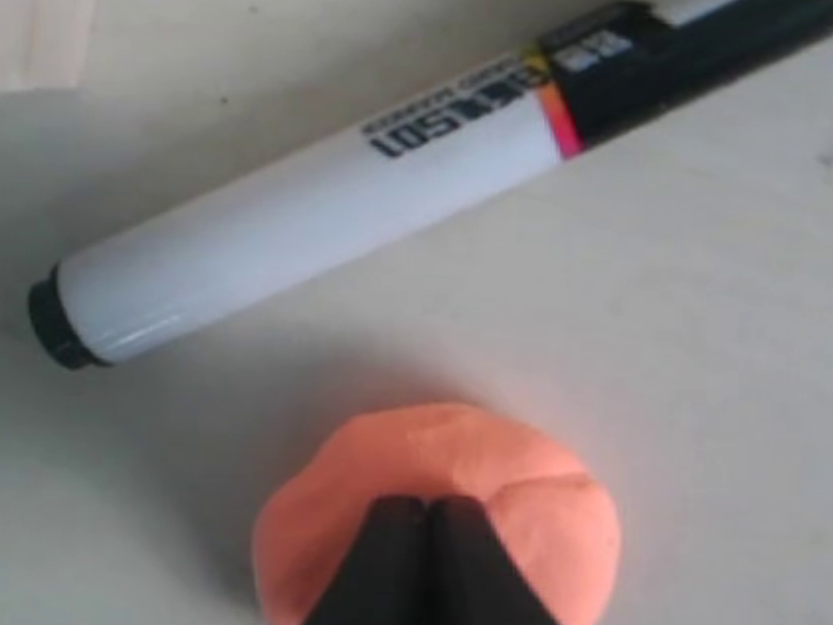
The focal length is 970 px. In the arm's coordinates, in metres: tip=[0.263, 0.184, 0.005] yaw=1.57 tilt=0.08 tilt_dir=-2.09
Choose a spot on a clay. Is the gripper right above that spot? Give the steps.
Clay: at (555, 517)
Where the gripper would land: (437, 489)
Gap right in the image ≈ 0.015 m
Gap up in the image ≈ 0.006 m (as if seen from straight overhead; perspective puts the point's pixel below the landing spot)
Image right, in the arm's axes = (cos(yaw), sin(yaw)) = (cos(1.57), sin(1.57)) = (0.001, 1.000)
Image up, in the arm's axes = (-sin(yaw), cos(yaw)) = (-1.000, 0.001)
Move = gap right · image right + gap up · image up = 0.015 · (0.001, 1.000) + 0.006 · (-1.000, 0.001) = (-0.006, 0.015) m
Target = tip + move = (0.263, 0.184) + (-0.006, 0.015) = (0.257, 0.199) m
Distance to move = √((-0.006)² + 0.015²) = 0.016 m
Lined up (within 0.02 m)? 0.016 < 0.02, so yes
